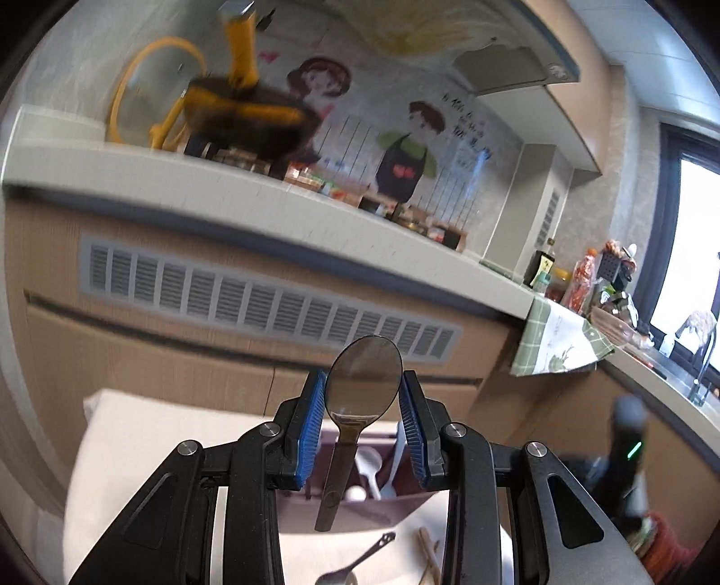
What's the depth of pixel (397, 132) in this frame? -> 81 cm
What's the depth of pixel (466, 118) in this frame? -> 86 cm
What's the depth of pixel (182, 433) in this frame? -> 29 cm
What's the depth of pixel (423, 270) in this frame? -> 35 cm
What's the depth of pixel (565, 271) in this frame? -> 90 cm
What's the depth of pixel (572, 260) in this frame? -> 92 cm
